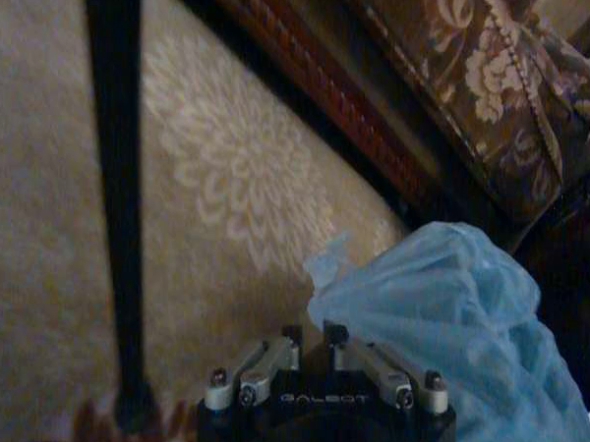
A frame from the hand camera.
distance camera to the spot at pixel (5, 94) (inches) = 13.1
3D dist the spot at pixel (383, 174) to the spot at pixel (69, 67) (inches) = 30.1
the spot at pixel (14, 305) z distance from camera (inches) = 10.2
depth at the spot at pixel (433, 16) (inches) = 24.6
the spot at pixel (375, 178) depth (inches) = 44.5
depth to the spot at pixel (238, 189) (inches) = 21.6
